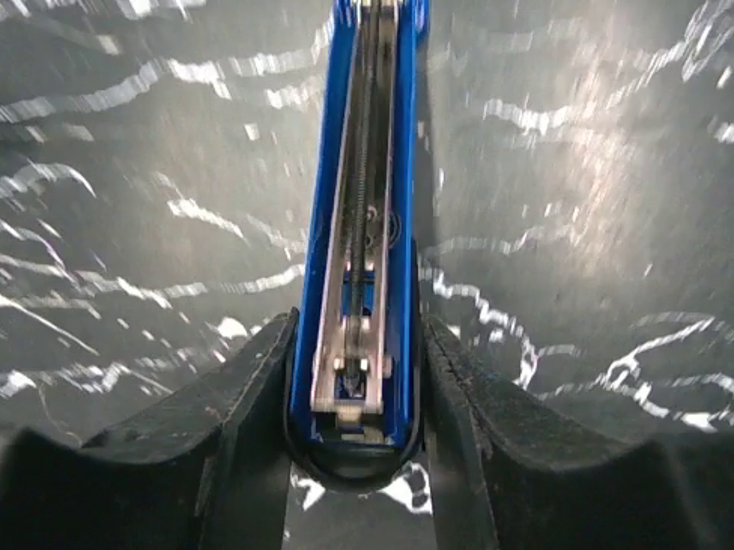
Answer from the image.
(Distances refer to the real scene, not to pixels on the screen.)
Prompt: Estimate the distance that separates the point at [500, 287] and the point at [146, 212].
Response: 12.7cm

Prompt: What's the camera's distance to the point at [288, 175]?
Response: 20.6cm

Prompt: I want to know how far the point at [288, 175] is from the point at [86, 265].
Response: 8.1cm

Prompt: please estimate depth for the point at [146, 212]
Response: 21.0cm

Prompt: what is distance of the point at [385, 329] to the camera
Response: 13.0cm

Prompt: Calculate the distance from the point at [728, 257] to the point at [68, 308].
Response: 22.9cm

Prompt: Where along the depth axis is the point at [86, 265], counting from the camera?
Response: 21.3cm

